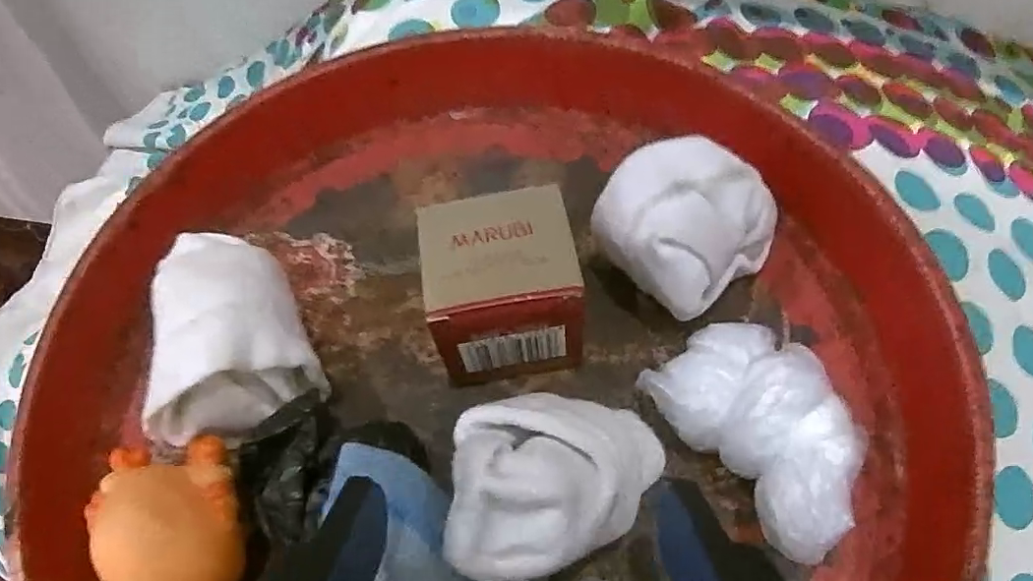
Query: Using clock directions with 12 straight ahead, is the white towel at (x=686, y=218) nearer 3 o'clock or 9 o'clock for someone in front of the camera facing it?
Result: 9 o'clock
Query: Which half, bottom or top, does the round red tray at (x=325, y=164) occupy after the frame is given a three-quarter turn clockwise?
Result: bottom
